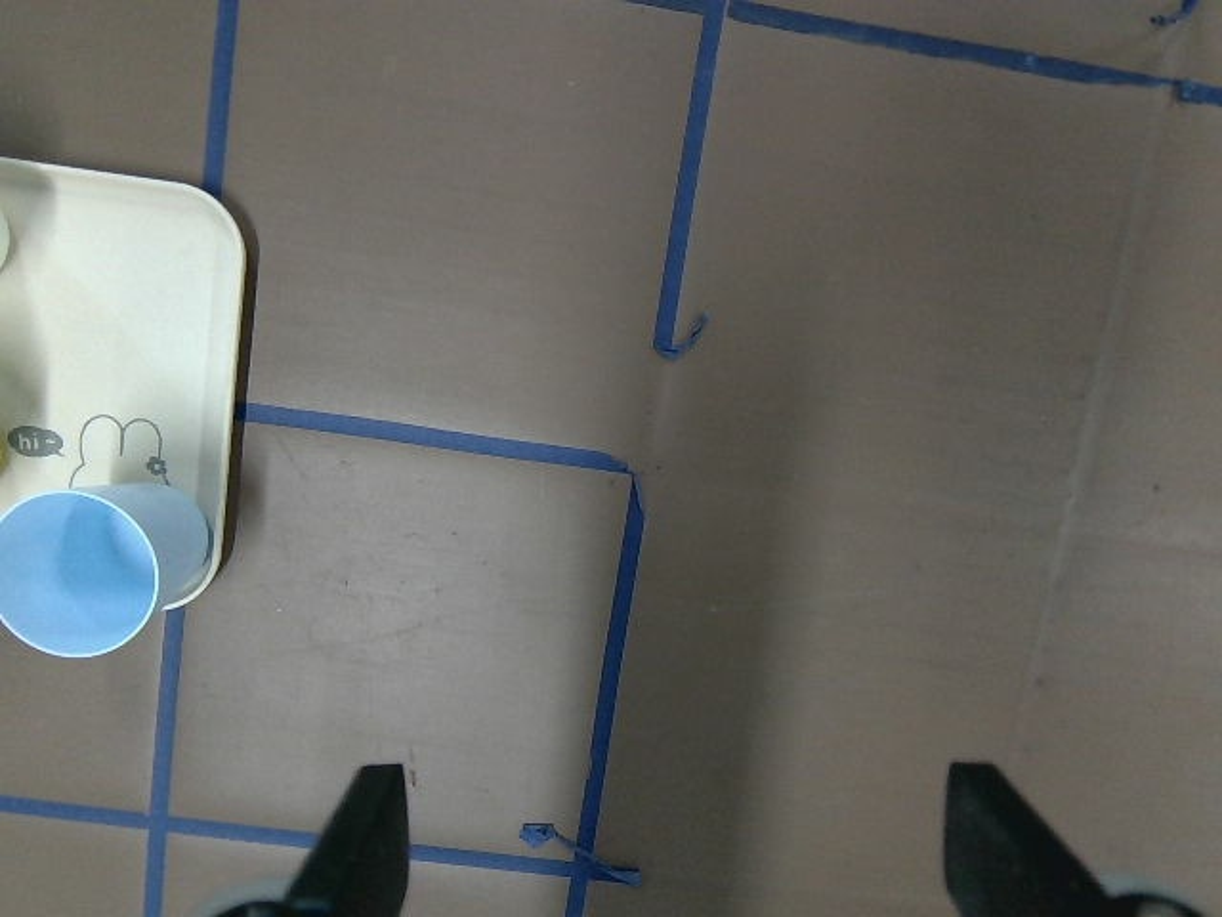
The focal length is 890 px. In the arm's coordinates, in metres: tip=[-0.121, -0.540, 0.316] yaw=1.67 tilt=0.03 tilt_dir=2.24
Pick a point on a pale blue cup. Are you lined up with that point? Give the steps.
Pale blue cup: at (96, 558)
Going straight down, the gripper lands at: (629, 508)
Offset right in the image ~ -0.280 m
Offset up in the image ~ -0.016 m
Image right, in the arm's axes = (cos(yaw), sin(yaw)) = (cos(1.67), sin(1.67)) = (-0.099, 0.995)
Image up, in the arm's axes = (-sin(yaw), cos(yaw)) = (-0.995, -0.099)
Move = offset right * image right + offset up * image up = -0.280 * (-0.099, 0.995) + (-0.016) * (-0.995, -0.099) = (0.044, -0.277) m
New position = tip + move = (-0.121, -0.540) + (0.044, -0.277) = (-0.077, -0.817) m
Distance to move = sqrt(0.044**2 + (-0.277)**2) = 0.280 m
Lined up (within 0.02 m)? 0.280 >= 0.02, so no
